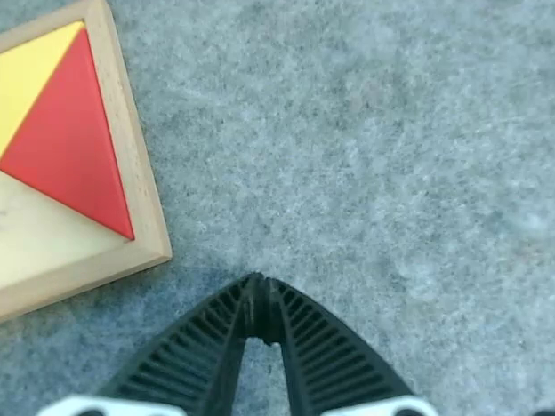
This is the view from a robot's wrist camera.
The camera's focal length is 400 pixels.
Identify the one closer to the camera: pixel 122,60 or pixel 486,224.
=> pixel 486,224
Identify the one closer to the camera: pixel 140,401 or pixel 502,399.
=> pixel 140,401
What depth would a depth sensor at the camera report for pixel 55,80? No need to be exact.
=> approx. 17 centimetres
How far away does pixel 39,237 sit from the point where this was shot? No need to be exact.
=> approx. 16 centimetres
